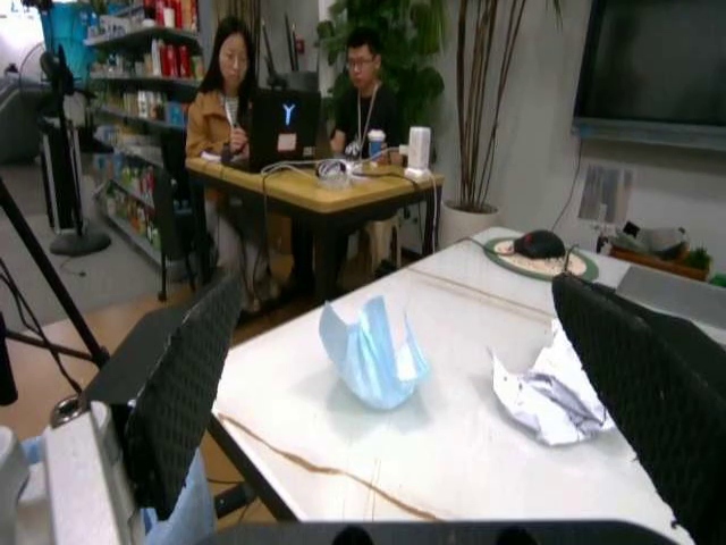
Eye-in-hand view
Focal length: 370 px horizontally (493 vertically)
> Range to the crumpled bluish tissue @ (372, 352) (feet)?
1.1 feet
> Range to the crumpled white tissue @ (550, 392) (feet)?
1.2 feet
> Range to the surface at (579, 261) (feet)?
2.4 feet
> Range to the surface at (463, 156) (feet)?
8.2 feet
